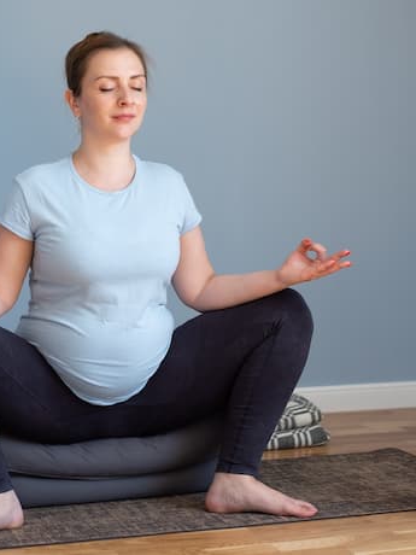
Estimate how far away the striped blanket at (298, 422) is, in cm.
335.4
